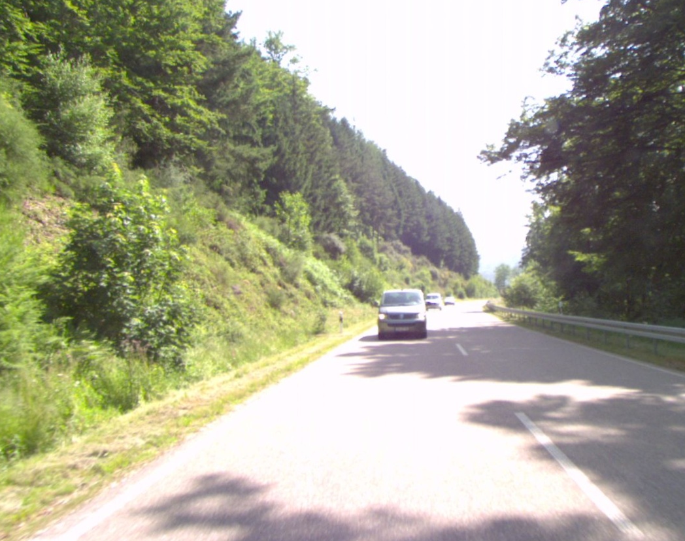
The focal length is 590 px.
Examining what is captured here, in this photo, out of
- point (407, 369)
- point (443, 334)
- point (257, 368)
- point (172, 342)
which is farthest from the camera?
point (443, 334)

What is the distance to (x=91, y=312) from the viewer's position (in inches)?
461

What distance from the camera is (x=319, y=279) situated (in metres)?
49.3

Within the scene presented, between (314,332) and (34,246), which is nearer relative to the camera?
(34,246)

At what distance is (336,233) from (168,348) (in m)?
61.1

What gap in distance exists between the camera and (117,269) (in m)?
11.3

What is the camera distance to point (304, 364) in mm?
15197

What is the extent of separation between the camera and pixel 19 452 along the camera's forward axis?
7.42 metres

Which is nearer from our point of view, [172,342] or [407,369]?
[172,342]

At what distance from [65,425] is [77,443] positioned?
0.44 meters

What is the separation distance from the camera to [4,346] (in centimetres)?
866

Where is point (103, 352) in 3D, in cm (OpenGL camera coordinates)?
(-404, -145, -1066)

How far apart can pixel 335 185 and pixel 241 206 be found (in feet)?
95.1

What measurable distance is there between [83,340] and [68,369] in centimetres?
78

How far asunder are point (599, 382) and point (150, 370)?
340 inches

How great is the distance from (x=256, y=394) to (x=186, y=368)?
2.66 meters

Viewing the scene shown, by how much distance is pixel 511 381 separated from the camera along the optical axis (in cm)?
1123

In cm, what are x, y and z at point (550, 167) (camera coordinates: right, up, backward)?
(1074, 519, -2970)

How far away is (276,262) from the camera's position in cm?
4237

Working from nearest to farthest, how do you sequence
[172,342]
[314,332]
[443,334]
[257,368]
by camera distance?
[172,342]
[257,368]
[443,334]
[314,332]

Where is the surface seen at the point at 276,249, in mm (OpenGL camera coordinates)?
(-4326, 1368, -43100)

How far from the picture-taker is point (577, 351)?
16.8m

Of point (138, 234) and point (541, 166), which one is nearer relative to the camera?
point (138, 234)
